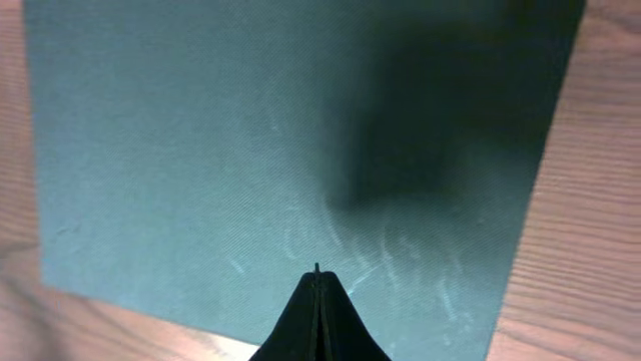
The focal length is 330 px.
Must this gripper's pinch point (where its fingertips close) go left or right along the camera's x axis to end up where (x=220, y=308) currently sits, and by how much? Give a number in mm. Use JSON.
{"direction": "left", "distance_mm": 41}

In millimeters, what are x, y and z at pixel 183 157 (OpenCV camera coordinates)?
(-52, -8, 125)

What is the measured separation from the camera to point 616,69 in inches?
6.32

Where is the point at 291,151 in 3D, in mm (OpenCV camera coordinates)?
(-9, -10, 117)

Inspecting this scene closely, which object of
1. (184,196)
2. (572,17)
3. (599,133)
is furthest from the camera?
(599,133)

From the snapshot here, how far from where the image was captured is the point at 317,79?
11.0 cm

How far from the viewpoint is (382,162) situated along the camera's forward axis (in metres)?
0.110

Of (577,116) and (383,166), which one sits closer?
(383,166)

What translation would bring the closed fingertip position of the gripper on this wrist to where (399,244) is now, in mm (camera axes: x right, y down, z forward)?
(29, -12, 19)

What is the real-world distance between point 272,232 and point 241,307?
1.50 inches

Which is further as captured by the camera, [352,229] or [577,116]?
[577,116]

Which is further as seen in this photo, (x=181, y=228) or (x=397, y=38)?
(x=181, y=228)

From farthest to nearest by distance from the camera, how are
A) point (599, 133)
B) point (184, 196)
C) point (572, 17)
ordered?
point (599, 133) → point (184, 196) → point (572, 17)

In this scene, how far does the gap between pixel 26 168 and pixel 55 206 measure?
16.4 centimetres

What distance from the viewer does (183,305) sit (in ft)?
0.468

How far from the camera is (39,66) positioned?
130 mm

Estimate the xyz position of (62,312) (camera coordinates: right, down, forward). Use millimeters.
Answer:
(-225, 118, 284)

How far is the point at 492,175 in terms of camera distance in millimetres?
103

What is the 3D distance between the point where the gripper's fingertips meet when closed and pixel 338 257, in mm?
28

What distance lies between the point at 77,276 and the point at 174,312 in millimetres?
52

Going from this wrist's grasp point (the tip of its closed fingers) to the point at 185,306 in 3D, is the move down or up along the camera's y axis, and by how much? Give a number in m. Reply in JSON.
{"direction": "down", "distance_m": 0.021}

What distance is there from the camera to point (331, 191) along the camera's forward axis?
116 mm

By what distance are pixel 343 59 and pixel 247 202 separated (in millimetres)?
62

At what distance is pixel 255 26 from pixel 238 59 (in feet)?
0.041

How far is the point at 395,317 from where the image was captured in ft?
0.394

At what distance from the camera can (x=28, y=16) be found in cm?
12.7

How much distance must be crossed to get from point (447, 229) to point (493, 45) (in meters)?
0.059
